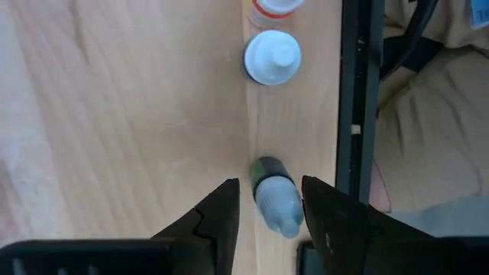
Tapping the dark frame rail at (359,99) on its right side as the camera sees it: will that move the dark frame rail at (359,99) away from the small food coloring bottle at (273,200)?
no
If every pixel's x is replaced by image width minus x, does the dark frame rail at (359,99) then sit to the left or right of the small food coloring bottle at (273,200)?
left
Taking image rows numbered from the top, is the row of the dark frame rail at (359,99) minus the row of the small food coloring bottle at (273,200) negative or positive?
negative
